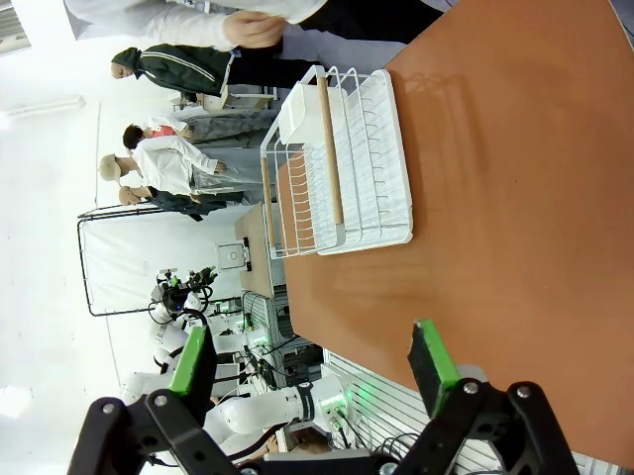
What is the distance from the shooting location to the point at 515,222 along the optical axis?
0.40 metres

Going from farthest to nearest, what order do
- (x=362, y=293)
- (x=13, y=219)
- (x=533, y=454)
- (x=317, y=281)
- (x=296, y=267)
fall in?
(x=13, y=219) → (x=296, y=267) → (x=317, y=281) → (x=362, y=293) → (x=533, y=454)

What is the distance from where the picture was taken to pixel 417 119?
551mm

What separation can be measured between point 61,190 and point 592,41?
3.60 m

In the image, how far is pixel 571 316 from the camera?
1.061 feet

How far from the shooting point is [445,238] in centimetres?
52.5

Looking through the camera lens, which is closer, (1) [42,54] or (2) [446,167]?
(2) [446,167]

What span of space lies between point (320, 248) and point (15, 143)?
3.54 m

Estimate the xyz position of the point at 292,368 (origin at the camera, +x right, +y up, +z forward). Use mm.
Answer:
(-177, -881, 2438)

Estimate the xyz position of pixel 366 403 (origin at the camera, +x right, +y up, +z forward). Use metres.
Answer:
(0.140, -0.461, 0.965)

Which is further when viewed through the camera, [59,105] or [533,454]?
[59,105]

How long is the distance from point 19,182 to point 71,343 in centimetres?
161.0

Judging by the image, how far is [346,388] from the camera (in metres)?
1.08

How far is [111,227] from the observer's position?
2.74 metres

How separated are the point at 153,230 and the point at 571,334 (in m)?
3.07

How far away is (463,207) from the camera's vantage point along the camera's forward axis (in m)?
0.48

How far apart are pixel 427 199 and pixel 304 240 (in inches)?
24.68

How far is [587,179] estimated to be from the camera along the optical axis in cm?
29.2

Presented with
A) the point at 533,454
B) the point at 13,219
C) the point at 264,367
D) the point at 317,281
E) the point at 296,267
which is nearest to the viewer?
the point at 533,454

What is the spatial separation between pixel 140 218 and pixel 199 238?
56.3cm

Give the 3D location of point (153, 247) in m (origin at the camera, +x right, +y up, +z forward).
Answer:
(-1.413, -0.029, 2.863)

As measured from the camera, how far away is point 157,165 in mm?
1894
